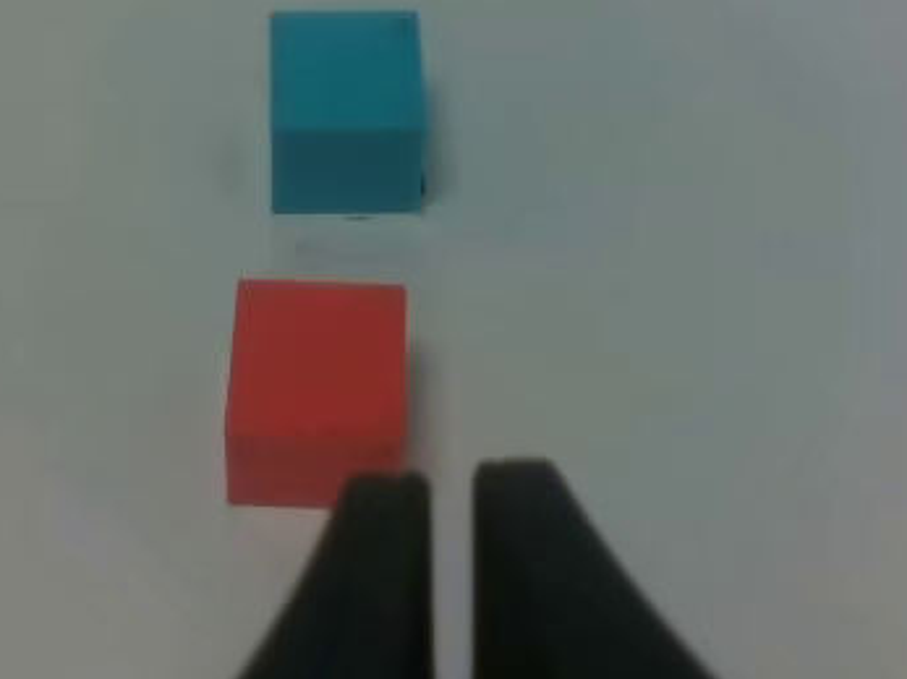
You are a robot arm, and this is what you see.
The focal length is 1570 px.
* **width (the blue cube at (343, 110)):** 4.1 centimeters
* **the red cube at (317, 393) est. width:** 4.1 centimeters
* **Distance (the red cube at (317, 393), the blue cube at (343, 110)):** 8.3 centimeters
